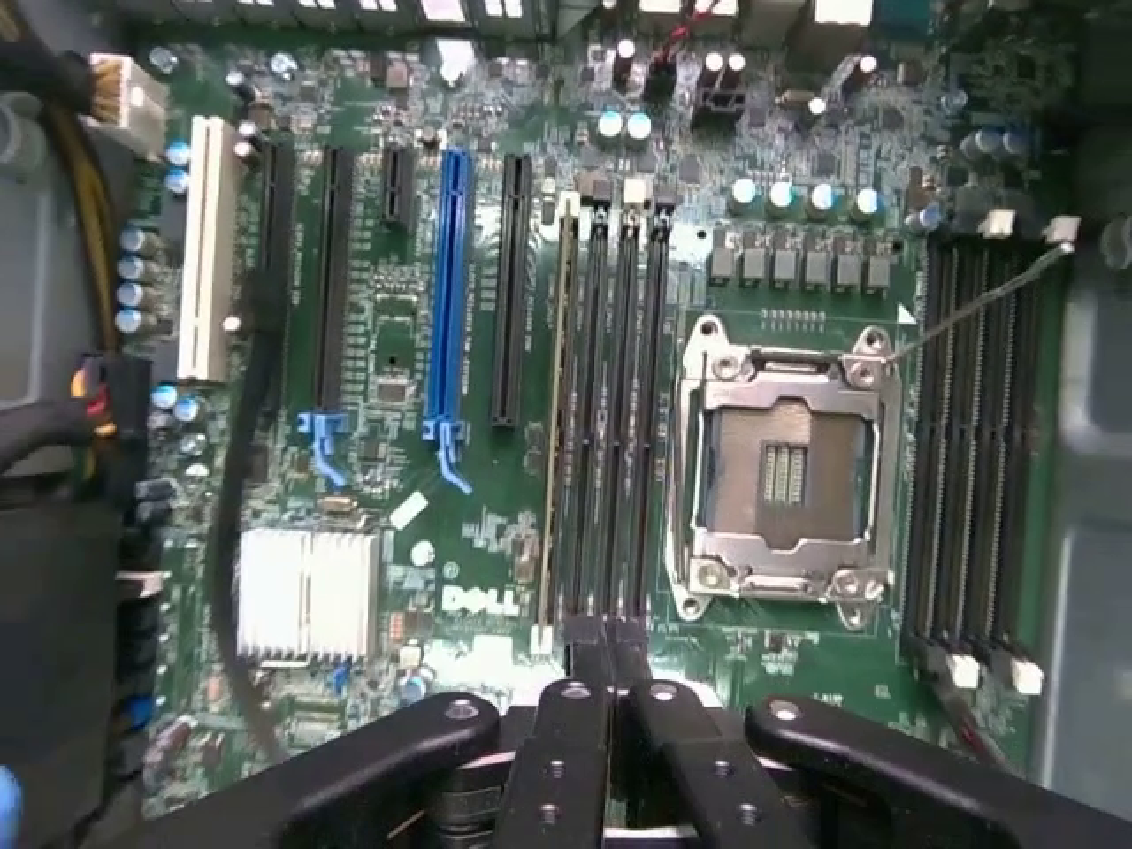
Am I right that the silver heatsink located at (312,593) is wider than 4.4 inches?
No.

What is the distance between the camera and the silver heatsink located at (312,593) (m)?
It's 0.232 metres away.

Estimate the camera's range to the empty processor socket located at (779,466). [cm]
The depth is 23.6 centimetres.

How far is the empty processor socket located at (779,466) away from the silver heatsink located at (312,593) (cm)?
Close to 16.3 centimetres.

